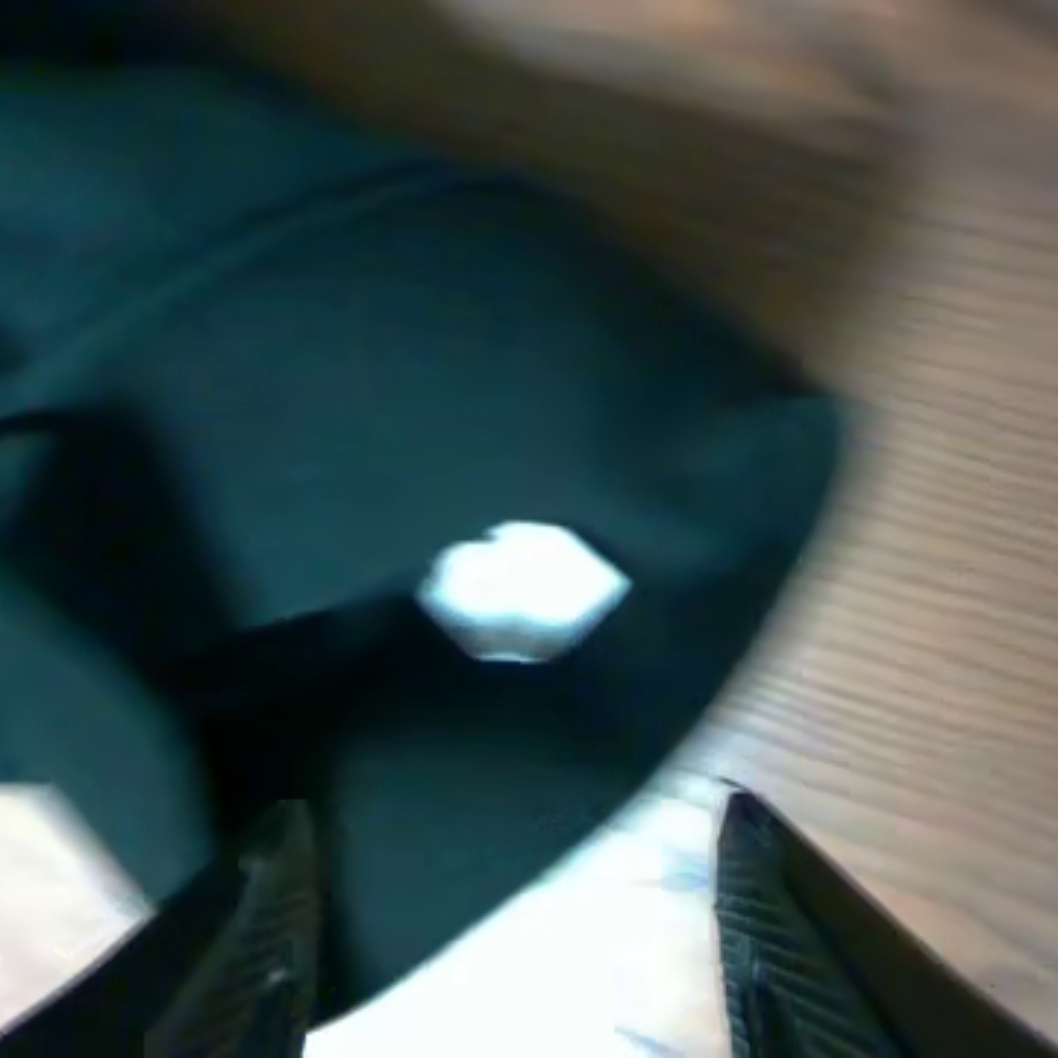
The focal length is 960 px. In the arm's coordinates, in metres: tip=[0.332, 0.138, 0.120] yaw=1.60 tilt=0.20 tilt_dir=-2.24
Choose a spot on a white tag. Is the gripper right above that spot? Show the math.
White tag: at (521, 586)
Going straight down, the gripper lands at: (603, 508)
Gap right in the picture ≈ -0.017 m
Gap up in the picture ≈ -0.016 m
Picture right, in the arm's axes = (cos(yaw), sin(yaw)) = (cos(1.60), sin(1.60)) = (-0.029, 1.000)
Picture up, in the arm's axes = (-sin(yaw), cos(yaw)) = (-1.000, -0.029)
Move = gap right × picture right + gap up × picture up = -0.017 × (-0.029, 1.000) + (-0.016) × (-1.000, -0.029) = (0.016, -0.017) m
Target = tip + move = (0.332, 0.138) + (0.016, -0.017) = (0.348, 0.121) m
Distance to move = √(0.016² + (-0.017)²) = 0.023 m
Lined up (within 0.02 m)? 0.023 ≥ 0.02, so no
